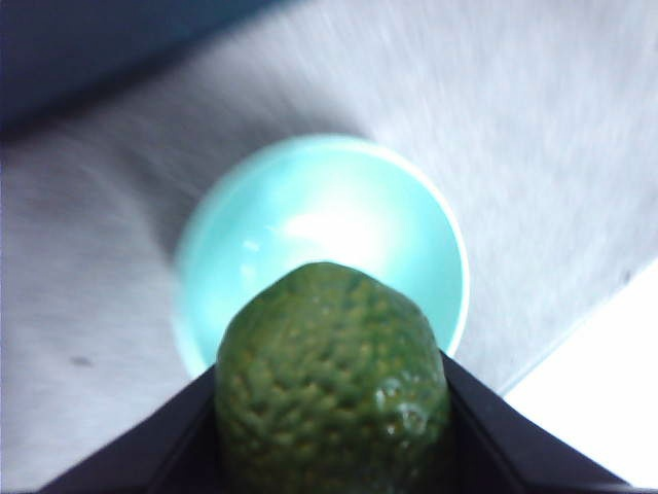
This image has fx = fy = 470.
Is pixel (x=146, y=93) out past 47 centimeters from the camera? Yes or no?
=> No
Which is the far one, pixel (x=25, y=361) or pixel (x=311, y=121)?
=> Pixel (x=311, y=121)
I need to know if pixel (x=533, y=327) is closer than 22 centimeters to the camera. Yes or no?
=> No
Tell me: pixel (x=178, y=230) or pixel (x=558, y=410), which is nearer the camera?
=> Pixel (x=178, y=230)
